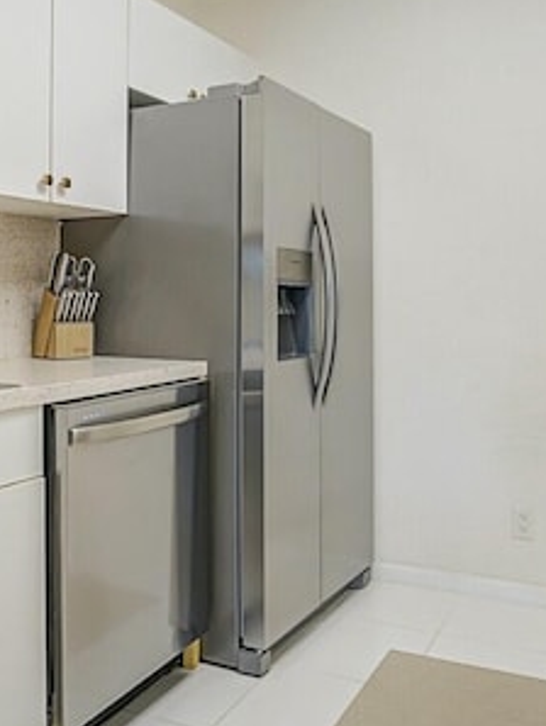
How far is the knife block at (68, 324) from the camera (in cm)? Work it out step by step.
Endpoints: (65, 288), (65, 360)
Actual size ~ 22.5 cm
Size in pixels = 360 - 288 = 72 px
Focal length ~ 750 px
Depth = focal length * actual size / size in pixels = 750 * 22.5 / 72 = 234.4 cm
